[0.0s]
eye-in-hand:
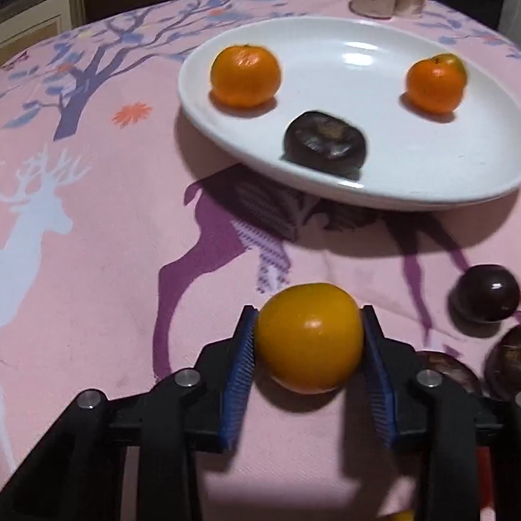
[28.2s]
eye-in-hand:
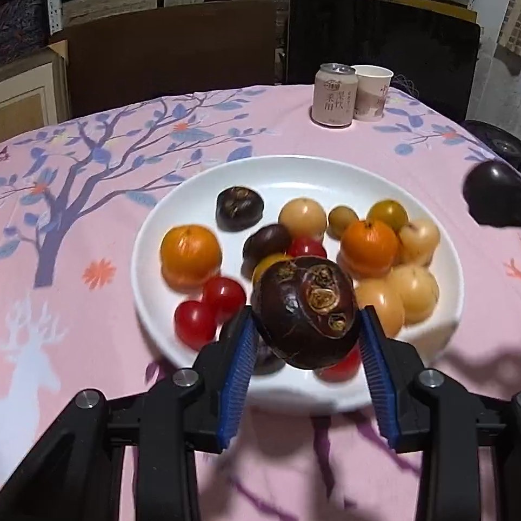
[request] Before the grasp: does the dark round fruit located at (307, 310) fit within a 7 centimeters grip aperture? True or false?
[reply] True
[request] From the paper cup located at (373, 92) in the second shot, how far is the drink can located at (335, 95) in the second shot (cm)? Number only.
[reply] 7.3
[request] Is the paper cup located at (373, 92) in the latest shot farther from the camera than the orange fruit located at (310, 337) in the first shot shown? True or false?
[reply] True
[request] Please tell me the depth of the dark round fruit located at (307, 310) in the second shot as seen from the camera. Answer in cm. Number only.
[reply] 10.4
